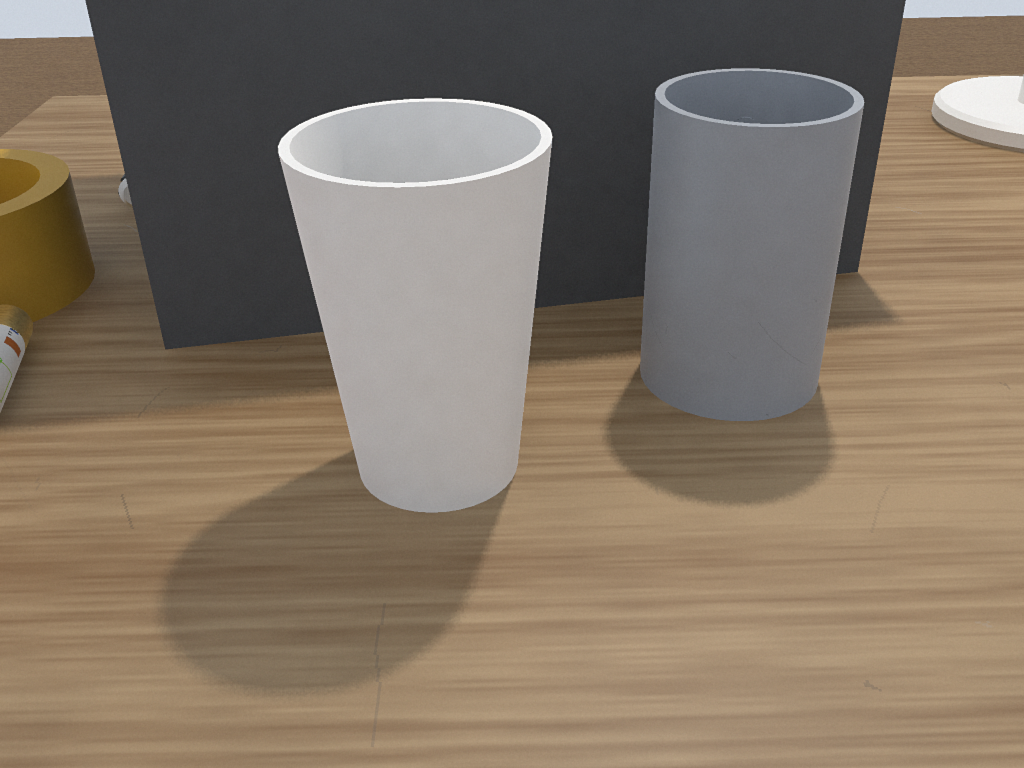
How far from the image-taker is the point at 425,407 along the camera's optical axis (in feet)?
0.954

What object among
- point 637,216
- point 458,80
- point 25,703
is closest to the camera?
point 25,703

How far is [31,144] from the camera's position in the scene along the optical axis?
630 mm

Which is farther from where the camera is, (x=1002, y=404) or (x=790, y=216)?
(x=1002, y=404)

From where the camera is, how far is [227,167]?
0.375 m

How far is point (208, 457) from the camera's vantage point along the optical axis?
1.128ft

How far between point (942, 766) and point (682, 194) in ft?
0.590

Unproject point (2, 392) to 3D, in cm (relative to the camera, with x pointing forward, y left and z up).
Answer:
(36.3, 18.2, -0.3)

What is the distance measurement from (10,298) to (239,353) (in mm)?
102

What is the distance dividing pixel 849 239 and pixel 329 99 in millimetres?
231

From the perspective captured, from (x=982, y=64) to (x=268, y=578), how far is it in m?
4.570

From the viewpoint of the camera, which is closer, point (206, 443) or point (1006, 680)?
point (1006, 680)

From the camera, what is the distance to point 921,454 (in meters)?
0.337

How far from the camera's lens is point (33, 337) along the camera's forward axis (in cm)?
41.8

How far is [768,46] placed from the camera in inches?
15.46

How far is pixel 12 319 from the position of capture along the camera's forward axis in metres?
0.396

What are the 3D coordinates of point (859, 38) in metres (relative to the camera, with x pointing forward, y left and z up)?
(0.398, -0.136, 0.135)
